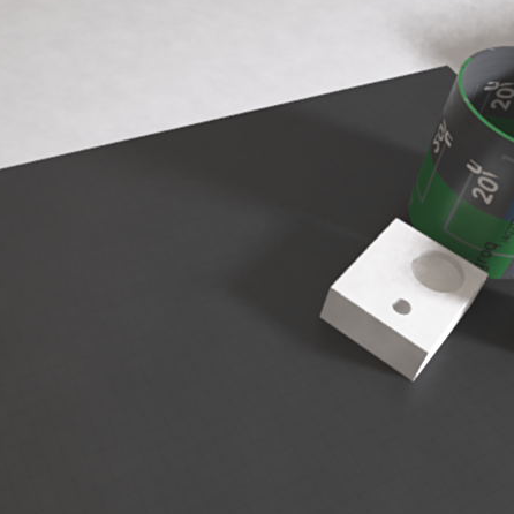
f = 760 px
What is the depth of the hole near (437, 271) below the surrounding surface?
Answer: 7 mm
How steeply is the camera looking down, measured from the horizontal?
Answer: 49°
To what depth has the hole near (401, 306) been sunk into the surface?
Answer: 12 mm
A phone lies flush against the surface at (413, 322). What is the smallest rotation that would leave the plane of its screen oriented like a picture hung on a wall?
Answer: 90°
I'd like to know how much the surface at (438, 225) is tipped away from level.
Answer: 88°
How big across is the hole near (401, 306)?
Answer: 15 mm
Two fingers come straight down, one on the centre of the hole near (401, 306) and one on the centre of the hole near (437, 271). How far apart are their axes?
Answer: 50 mm
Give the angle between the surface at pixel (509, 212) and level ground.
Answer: 89°
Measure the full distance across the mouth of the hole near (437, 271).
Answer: 42 mm
